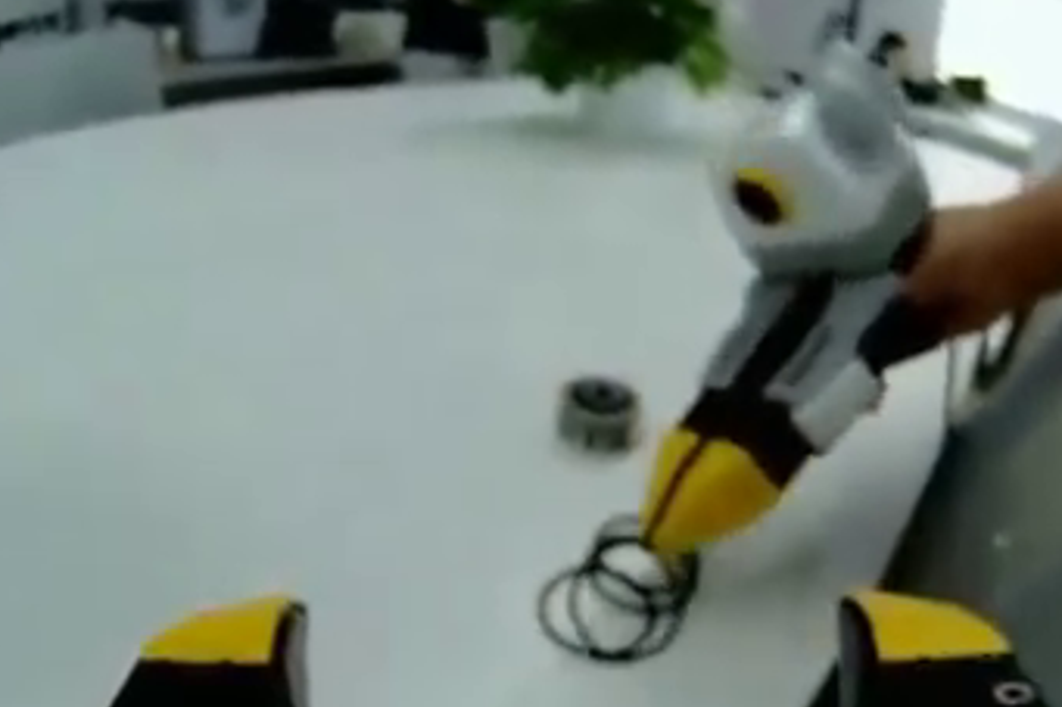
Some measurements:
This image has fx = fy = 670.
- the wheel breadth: 4.1 centimeters
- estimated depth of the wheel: 31.9 centimeters
